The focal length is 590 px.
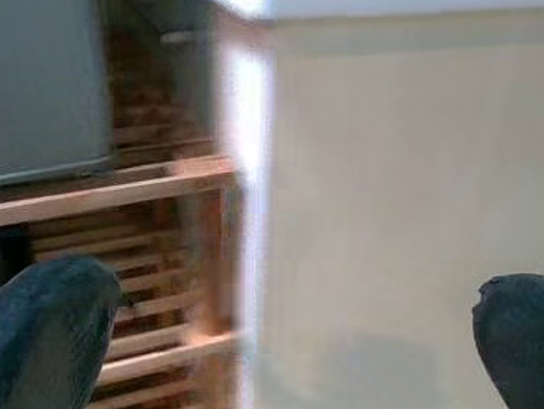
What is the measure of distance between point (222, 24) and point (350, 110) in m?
0.118

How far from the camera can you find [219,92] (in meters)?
0.492

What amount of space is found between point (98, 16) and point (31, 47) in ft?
0.160

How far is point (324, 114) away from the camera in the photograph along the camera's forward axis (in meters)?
0.450

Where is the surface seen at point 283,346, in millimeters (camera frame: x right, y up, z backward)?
(11, -139, -576)

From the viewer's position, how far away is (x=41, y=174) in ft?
1.351

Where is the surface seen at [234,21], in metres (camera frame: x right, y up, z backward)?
(-0.028, 0.133, -0.438)

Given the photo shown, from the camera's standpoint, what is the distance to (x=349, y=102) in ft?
1.487

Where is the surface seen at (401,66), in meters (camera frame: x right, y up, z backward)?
(0.097, 0.104, -0.455)

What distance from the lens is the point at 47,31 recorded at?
371 millimetres

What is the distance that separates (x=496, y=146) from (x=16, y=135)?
40.3cm

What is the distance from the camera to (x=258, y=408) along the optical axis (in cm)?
61.7

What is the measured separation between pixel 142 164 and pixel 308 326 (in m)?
0.230

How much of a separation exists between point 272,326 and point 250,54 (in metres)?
0.254

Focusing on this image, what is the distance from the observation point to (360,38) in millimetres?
427

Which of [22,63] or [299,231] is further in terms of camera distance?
[299,231]

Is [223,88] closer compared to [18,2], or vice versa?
[18,2]

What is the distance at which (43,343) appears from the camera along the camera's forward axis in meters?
0.071

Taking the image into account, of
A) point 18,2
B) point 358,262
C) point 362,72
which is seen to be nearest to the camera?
point 18,2

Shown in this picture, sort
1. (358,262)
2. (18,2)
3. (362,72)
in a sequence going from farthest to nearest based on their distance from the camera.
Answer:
1. (358,262)
2. (362,72)
3. (18,2)

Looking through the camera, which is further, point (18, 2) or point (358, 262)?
point (358, 262)

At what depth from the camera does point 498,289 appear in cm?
9.8
